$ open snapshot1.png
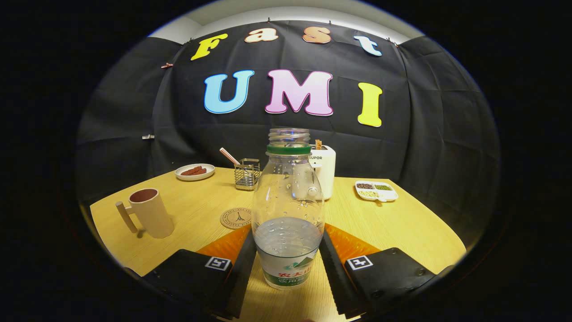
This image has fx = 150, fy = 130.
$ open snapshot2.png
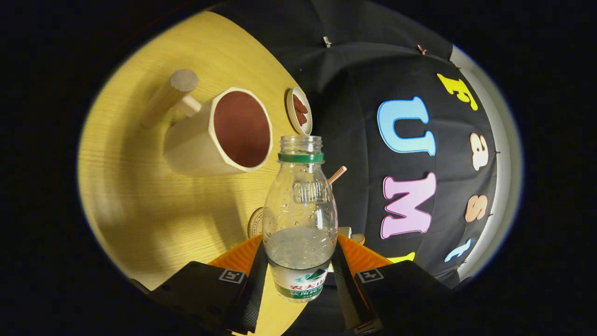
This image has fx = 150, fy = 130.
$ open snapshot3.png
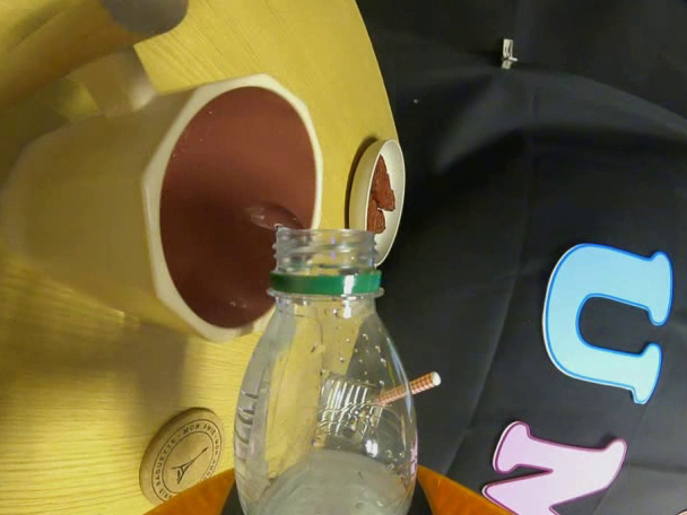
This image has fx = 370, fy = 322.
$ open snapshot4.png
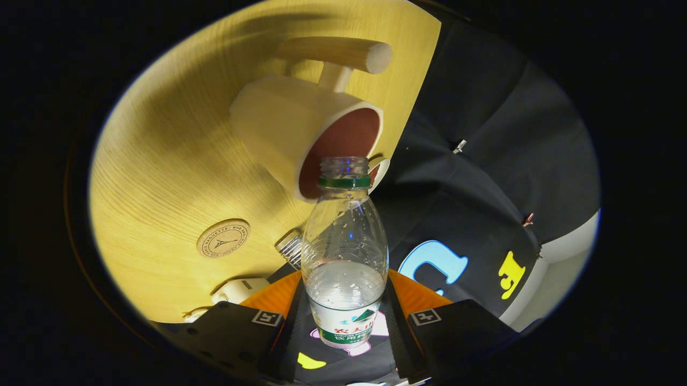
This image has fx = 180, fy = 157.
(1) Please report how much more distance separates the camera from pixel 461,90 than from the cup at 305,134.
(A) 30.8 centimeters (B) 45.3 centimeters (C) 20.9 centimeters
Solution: B
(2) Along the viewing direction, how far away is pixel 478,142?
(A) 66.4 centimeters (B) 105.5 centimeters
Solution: A
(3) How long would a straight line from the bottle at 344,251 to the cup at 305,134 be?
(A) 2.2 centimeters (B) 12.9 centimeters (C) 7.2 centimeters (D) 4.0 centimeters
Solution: C
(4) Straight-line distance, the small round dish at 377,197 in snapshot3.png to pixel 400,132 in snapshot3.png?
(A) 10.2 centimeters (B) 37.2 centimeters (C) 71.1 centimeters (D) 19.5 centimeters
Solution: B
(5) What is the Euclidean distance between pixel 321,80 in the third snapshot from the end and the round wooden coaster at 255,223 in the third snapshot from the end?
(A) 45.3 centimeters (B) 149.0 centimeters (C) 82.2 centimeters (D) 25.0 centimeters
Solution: C
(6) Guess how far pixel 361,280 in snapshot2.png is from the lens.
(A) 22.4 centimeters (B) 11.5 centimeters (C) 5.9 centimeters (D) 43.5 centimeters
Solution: C
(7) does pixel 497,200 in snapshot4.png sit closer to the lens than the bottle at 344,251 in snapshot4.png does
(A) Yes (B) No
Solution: B
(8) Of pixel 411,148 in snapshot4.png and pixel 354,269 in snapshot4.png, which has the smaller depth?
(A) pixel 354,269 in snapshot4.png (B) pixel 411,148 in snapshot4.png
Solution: A
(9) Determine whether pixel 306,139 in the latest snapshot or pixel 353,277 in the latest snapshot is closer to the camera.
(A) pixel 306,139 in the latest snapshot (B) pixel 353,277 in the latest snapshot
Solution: A
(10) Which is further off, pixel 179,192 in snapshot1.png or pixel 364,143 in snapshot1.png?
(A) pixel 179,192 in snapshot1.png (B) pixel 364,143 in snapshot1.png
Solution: B
